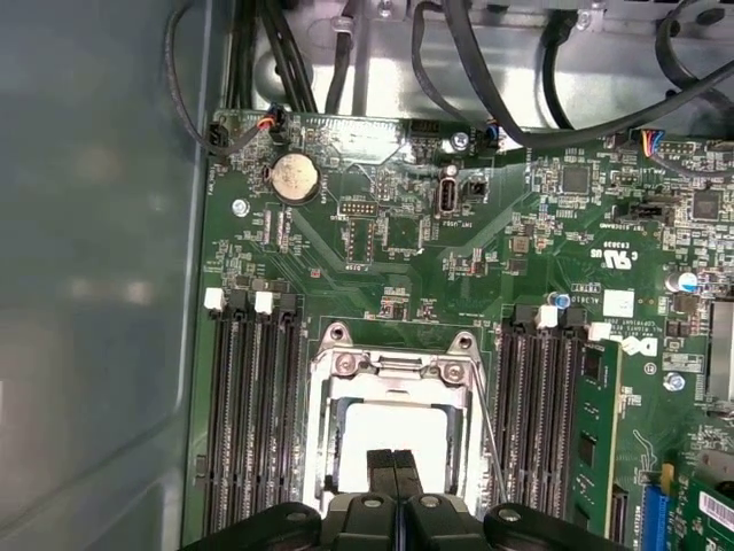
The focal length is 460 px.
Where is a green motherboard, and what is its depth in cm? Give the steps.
Pixel: (416, 234)
Edge pixels: (197, 328), (709, 336)
Size in pixels = √((709 - 197)² + (336 - 328)²) = 512 px
True size ≈ 22.5 cm
Depth = focal length × true size / size in pixels = 460 × 22.5 / 512 = 20.2 cm
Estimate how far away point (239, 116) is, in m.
0.201
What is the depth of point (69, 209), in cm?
11.9
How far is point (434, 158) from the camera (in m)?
0.200
